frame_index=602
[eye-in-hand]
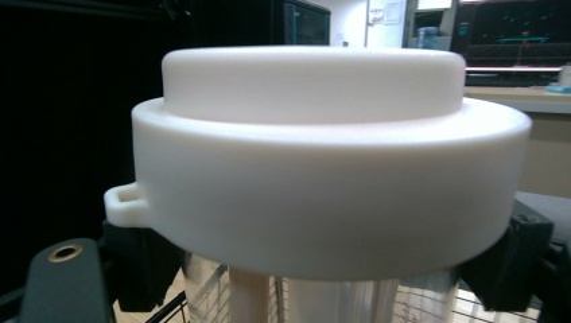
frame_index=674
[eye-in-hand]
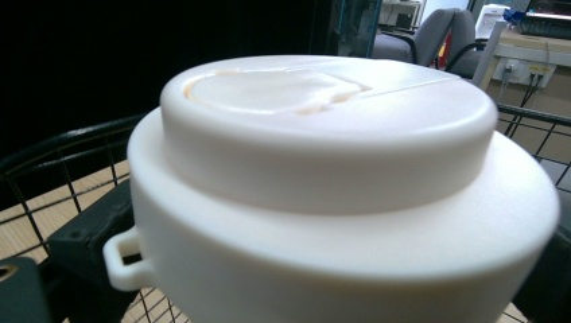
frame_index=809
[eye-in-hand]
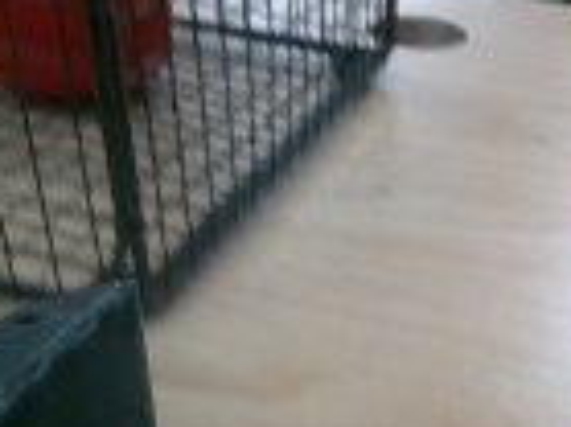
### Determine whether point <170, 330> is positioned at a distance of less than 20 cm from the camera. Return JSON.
{"value": false}

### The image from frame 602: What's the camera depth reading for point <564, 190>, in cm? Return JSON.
{"value_cm": 121}

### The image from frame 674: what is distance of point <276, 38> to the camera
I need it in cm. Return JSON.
{"value_cm": 121}

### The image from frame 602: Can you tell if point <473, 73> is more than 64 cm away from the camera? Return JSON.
{"value": true}

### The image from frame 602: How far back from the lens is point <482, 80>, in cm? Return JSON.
{"value_cm": 147}

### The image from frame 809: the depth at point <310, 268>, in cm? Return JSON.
{"value_cm": 27}

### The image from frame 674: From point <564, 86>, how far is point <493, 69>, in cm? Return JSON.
{"value_cm": 23}

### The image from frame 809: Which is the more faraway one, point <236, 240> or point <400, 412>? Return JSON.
{"value": "point <236, 240>"}

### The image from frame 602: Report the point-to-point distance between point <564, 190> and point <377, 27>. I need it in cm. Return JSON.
{"value_cm": 387}

